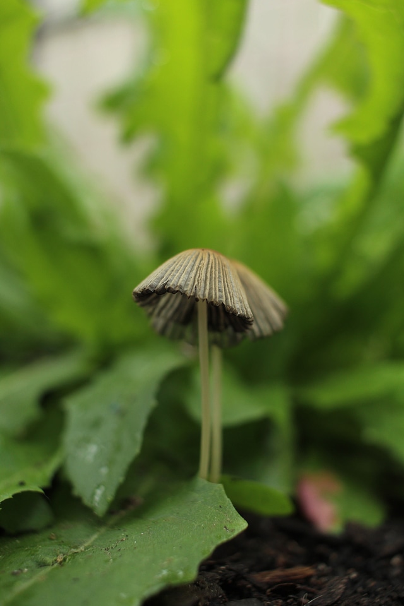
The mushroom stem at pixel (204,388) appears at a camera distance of 5.3 inches.
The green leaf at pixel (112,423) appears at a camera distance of 6.0 inches.
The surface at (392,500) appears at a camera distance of 7.6 inches.
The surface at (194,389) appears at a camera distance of 7.0 inches.
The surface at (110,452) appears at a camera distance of 5.6 inches.
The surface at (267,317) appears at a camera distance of 5.5 inches.
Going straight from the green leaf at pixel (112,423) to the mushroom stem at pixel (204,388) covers 1.2 inches.
